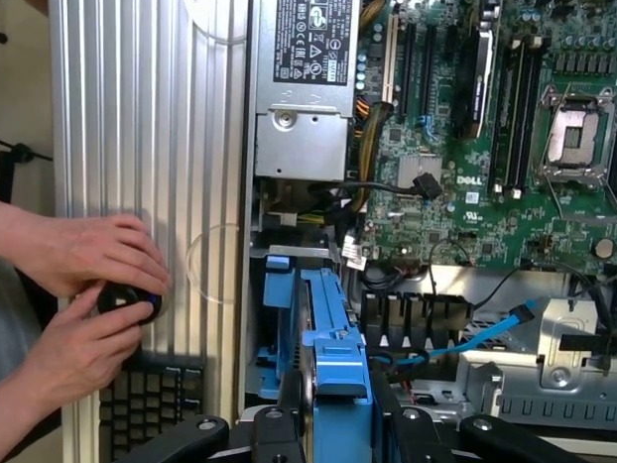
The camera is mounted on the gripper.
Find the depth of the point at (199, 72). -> 0.436 m
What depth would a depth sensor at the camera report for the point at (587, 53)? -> 0.396 m
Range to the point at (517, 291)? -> 0.442 m
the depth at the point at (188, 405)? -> 0.450 m
